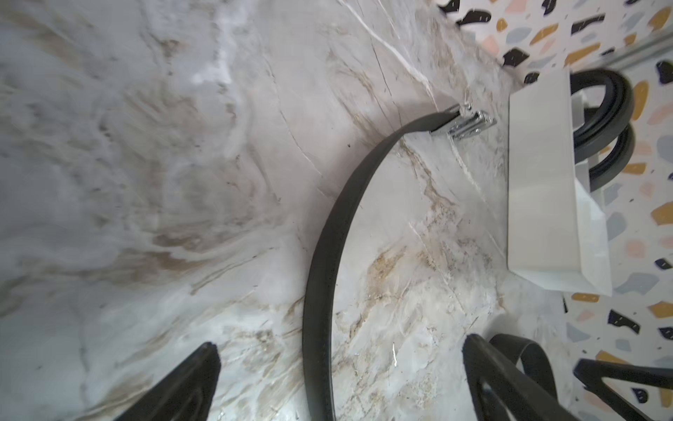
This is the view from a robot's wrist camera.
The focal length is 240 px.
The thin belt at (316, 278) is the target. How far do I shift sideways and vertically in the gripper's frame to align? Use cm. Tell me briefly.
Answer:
It's 1.1 centimetres left and 2.0 centimetres down.
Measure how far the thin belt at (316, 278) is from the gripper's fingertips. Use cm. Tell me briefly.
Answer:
The gap is 7.1 centimetres.
